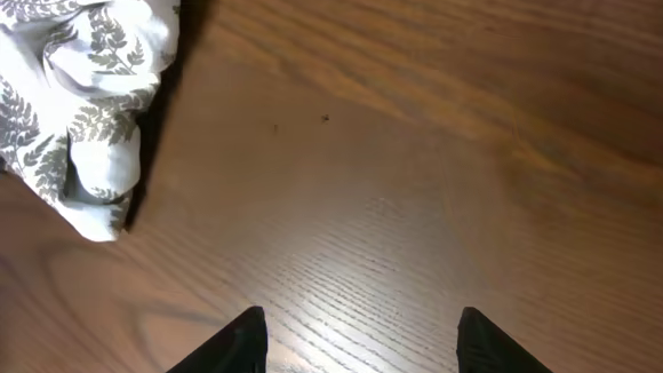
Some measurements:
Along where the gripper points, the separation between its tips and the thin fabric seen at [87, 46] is 21.4 centimeters.
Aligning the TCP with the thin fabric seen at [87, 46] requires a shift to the left.
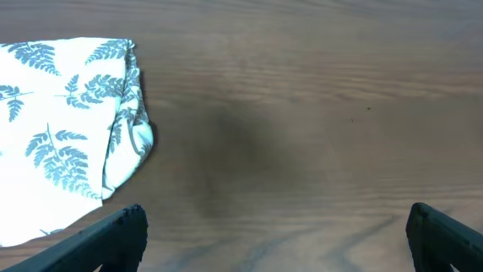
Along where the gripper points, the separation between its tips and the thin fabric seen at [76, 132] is 19.4 centimeters.
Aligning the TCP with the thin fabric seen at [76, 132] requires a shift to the left.
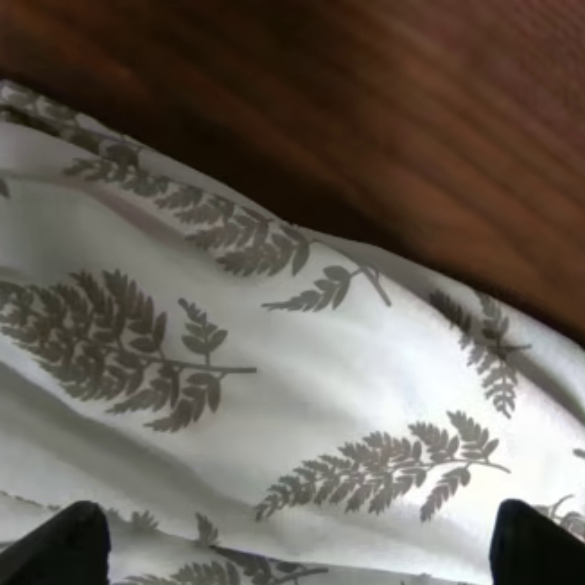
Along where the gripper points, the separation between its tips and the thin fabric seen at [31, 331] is 8.9 centimeters.
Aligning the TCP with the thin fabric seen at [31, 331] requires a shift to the left.
